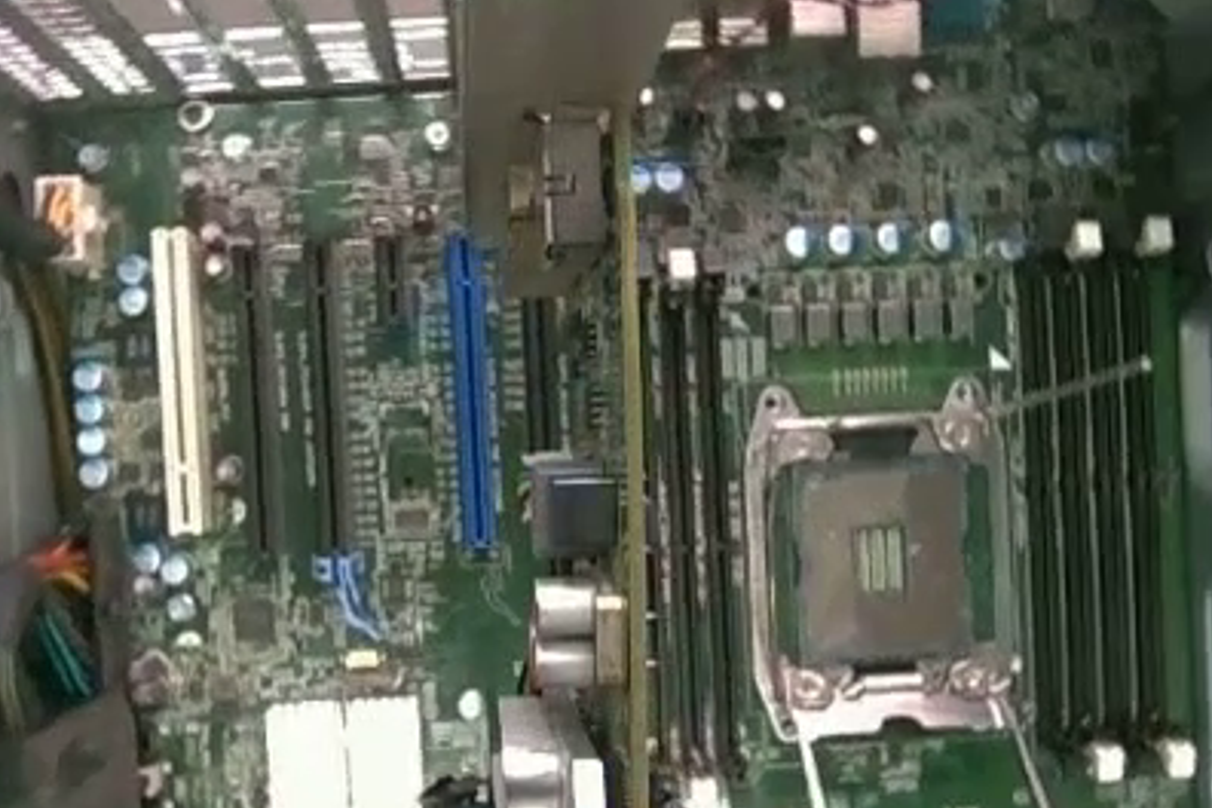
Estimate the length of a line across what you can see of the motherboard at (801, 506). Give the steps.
True size: about 30.3 cm
Edges: (131, 551), (1175, 482)
Size in pixels = sqrt((1175 - 131)^2 + (551 - 482)^2) = 1046 px
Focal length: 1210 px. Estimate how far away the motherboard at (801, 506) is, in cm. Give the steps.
Depth = focal length * true size / size in pixels = 1210 * 30.3 / 1046 = 35.1 cm
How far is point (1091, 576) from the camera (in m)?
0.349
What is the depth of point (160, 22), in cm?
28.8
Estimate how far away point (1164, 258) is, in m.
0.341
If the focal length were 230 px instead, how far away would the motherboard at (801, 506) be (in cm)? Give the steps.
Depth = focal length * true size / size in pixels = 230 * 30.3 / 1046 = 6.7 cm
